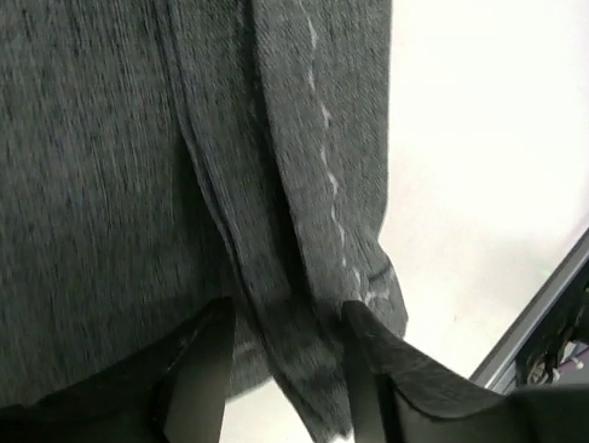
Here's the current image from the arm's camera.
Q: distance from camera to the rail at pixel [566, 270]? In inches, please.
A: I'd estimate 15.5in.
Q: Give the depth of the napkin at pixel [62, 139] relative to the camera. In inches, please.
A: The depth is 4.3in.
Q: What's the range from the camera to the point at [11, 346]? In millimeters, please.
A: I'd estimate 114mm.
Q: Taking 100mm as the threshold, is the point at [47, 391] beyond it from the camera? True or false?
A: False.
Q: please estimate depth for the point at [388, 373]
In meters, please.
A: Somewhere near 0.094m.
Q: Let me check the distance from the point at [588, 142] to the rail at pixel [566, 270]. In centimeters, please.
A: Estimated: 11.6cm.
